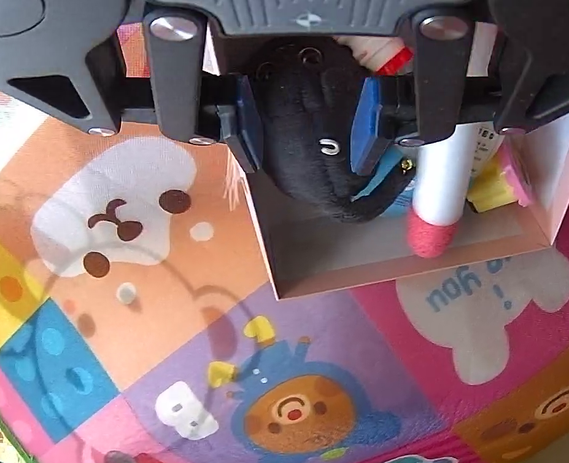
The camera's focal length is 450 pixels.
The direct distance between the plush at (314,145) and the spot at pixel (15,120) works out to 7.5 in.
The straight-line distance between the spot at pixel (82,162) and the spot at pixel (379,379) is 10.1 in.
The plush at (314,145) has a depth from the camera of 7.9 in.
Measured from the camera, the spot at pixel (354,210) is 8.9 in away.
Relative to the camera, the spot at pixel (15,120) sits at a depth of 9.7 in.
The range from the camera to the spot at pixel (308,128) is 7.8 in.
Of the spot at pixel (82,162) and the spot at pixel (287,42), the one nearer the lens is the spot at pixel (287,42).
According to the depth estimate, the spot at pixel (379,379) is 12.6 in from the camera.
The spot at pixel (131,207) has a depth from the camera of 12.0 in.
